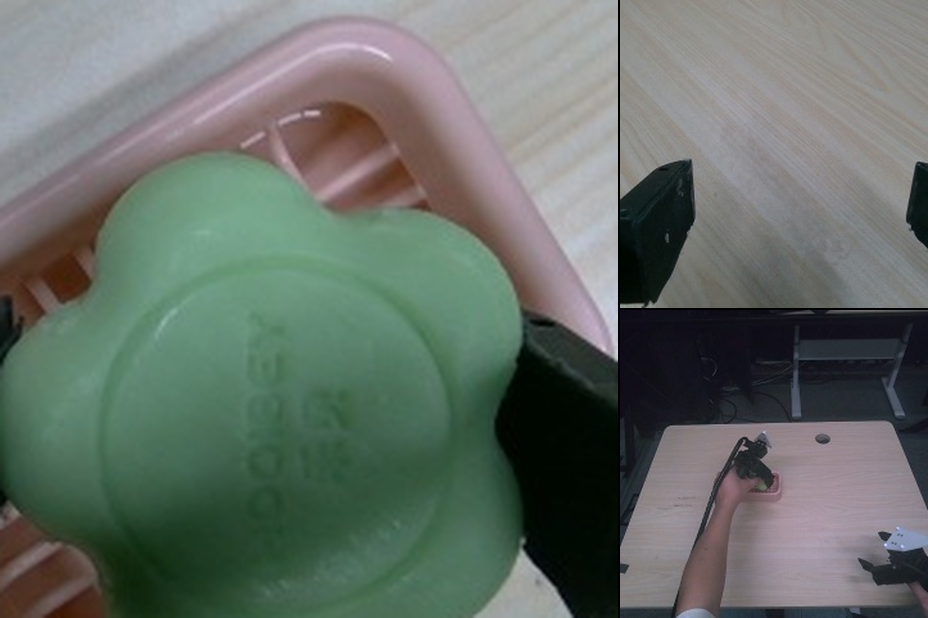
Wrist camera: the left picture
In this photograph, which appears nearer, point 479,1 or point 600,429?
point 600,429

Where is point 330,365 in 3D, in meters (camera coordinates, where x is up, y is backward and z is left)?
(-0.006, -0.074, -0.002)

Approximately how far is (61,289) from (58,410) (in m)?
0.045

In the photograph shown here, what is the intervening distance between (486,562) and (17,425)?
0.054m

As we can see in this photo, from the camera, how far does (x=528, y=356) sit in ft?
0.287

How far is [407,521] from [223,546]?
2.0 cm

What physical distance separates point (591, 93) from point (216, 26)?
8.0cm

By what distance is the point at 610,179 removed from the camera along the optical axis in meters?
0.158

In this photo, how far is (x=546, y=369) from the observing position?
0.278ft

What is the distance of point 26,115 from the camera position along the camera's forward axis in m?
0.127

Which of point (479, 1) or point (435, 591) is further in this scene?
point (479, 1)

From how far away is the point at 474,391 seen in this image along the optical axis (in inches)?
3.15

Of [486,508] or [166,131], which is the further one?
[166,131]

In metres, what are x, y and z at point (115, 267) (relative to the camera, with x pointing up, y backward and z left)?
(0.004, -0.071, 0.021)

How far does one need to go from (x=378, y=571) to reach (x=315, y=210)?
0.040m

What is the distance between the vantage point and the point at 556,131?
0.154 m

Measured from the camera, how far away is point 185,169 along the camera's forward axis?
0.075 m

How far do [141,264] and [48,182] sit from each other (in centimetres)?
4.1

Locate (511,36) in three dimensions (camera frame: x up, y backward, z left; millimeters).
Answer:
(56, -151, -41)

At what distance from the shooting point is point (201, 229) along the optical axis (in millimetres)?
71

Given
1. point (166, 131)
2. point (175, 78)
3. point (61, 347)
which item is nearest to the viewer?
point (61, 347)

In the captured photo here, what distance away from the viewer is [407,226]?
0.080 meters

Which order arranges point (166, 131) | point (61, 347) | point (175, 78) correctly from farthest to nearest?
point (175, 78), point (166, 131), point (61, 347)
